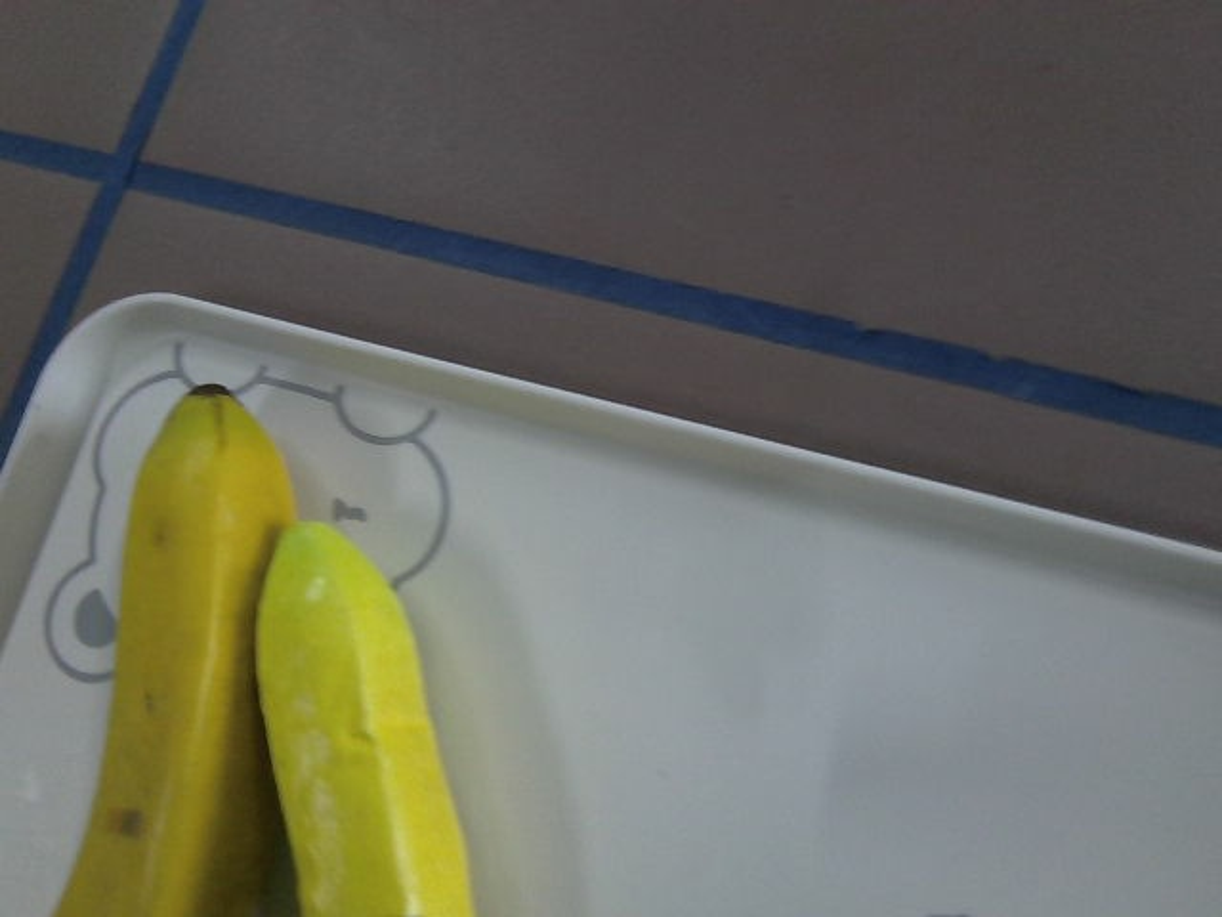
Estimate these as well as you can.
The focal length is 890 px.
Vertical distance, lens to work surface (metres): 0.23
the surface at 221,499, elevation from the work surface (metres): 0.03
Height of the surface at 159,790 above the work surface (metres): 0.03
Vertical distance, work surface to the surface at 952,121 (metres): 0.00
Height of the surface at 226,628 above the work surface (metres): 0.03
